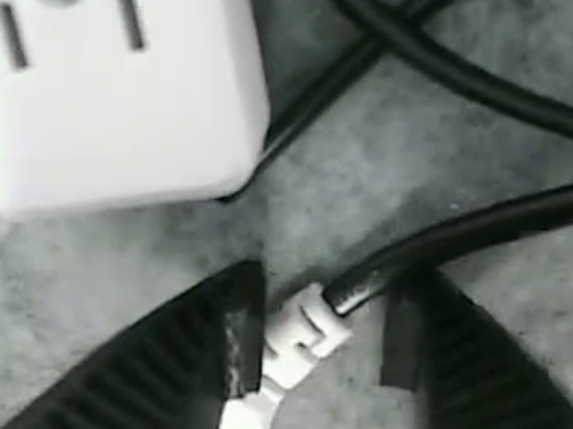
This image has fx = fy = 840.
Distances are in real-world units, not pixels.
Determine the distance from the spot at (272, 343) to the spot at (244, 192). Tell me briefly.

Around 2.4 centimeters.

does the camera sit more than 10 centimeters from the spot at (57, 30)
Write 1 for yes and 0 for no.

0

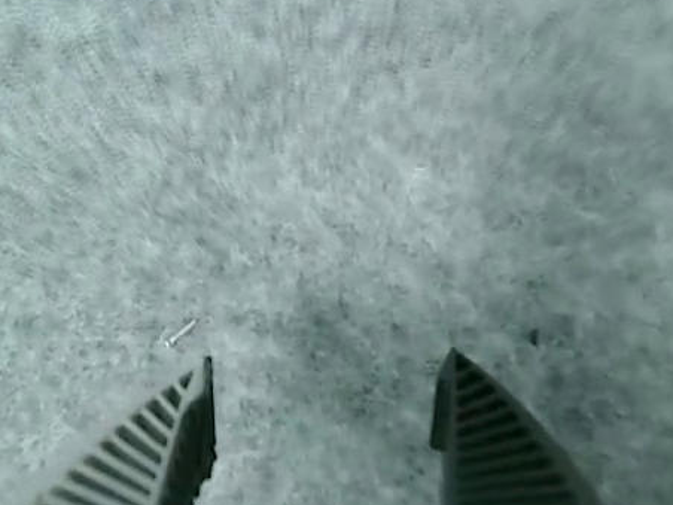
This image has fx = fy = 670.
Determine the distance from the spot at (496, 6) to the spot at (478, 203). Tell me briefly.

Around 5.6 centimeters.

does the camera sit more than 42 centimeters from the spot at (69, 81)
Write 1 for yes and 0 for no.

0

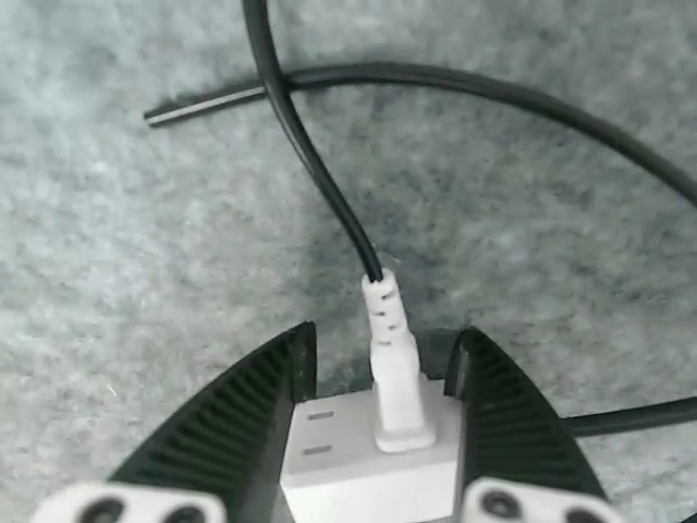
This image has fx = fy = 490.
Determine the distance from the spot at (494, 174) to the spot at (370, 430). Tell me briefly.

Around 6.4 centimeters.

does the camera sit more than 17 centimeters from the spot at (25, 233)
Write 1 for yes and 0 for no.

0

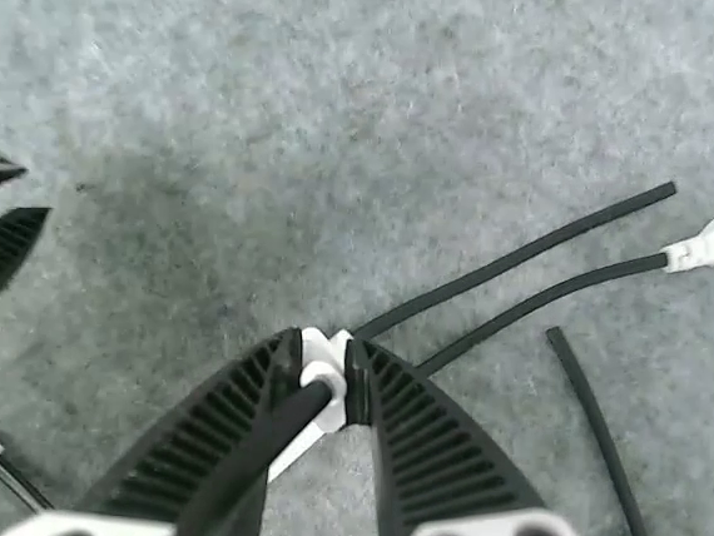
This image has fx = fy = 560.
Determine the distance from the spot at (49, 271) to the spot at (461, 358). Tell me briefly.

Around 14.3 centimeters.

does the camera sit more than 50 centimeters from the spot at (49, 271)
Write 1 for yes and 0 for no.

0

